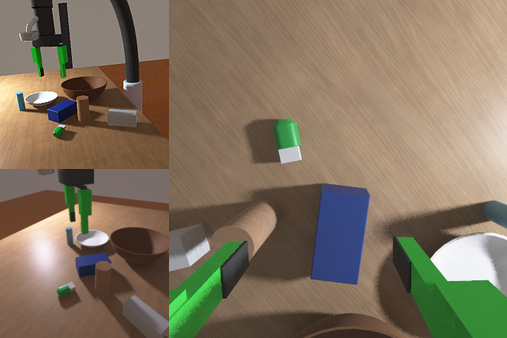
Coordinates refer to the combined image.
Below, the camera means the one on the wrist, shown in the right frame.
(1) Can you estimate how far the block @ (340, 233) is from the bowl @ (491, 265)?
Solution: It's about 20.0 cm.
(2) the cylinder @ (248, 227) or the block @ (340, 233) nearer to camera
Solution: the cylinder
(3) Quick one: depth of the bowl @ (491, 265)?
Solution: Approximately 28.9 cm.
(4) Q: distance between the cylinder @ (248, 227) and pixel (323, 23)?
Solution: It's about 23.2 cm.
